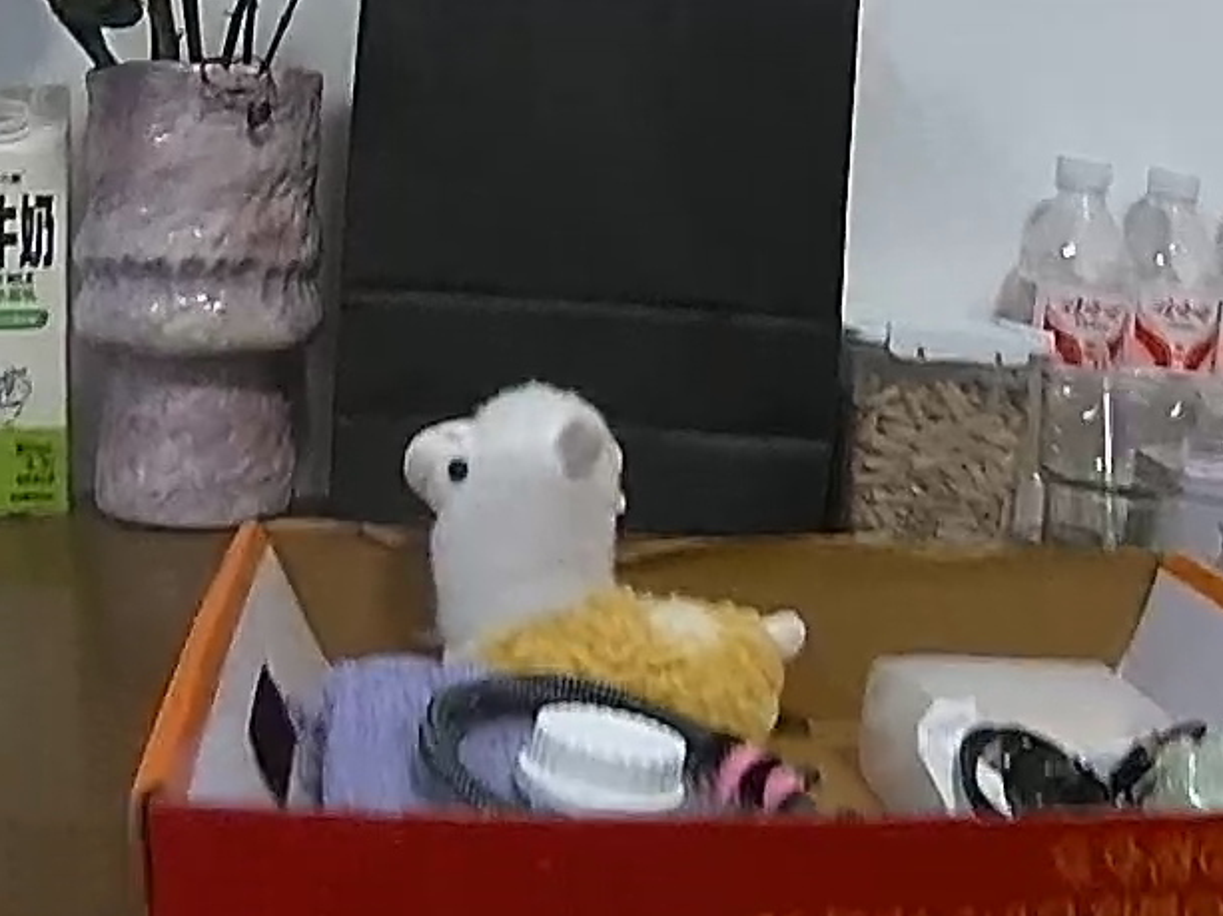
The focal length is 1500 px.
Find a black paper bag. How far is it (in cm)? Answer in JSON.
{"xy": [603, 214], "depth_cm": 73.2}
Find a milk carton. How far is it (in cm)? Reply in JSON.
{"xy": [0, 304], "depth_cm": 74.2}
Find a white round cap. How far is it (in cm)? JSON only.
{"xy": [595, 759], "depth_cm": 35.3}
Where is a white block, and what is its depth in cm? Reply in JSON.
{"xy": [1014, 699], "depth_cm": 44.3}
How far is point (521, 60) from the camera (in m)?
0.713
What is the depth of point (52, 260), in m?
0.744
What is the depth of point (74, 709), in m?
0.511
